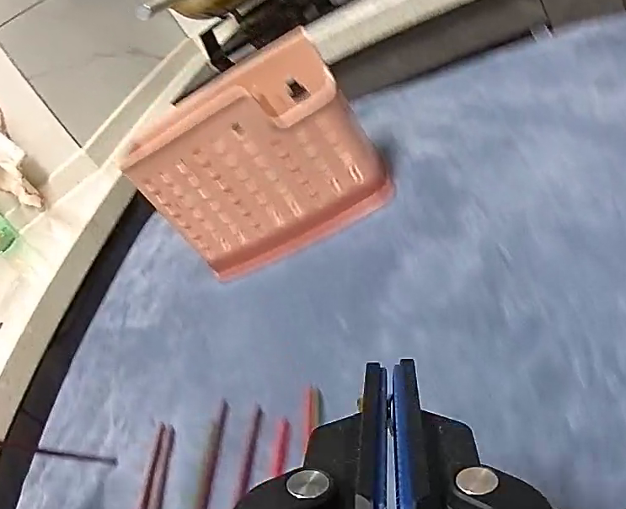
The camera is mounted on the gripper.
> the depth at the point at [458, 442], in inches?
4 in
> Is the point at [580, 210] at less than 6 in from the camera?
no
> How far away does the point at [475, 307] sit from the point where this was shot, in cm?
30 cm
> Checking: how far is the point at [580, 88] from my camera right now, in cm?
39 cm
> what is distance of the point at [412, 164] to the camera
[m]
0.45 m
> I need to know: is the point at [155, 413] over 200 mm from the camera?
yes
